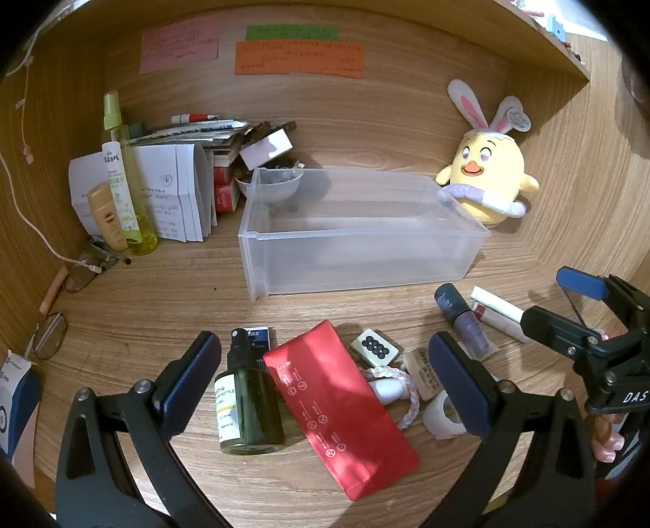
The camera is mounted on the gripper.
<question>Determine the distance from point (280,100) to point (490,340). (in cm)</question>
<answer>44 centimeters.</answer>
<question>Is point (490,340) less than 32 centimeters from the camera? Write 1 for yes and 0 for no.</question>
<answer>1</answer>
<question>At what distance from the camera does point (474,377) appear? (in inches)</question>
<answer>3 inches.</answer>
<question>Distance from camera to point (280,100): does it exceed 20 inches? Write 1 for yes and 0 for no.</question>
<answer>0</answer>
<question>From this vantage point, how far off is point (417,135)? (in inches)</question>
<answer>15 inches.</answer>
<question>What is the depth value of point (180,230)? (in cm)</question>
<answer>27 centimeters.</answer>
